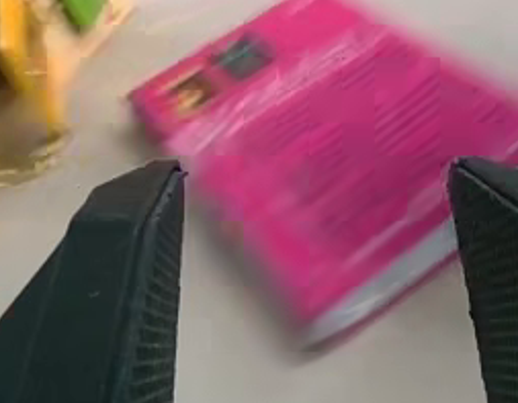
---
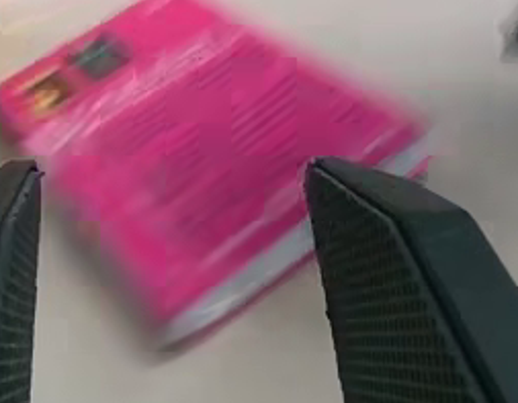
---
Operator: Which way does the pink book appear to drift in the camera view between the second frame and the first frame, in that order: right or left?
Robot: right
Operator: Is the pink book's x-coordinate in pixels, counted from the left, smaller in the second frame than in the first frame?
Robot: yes
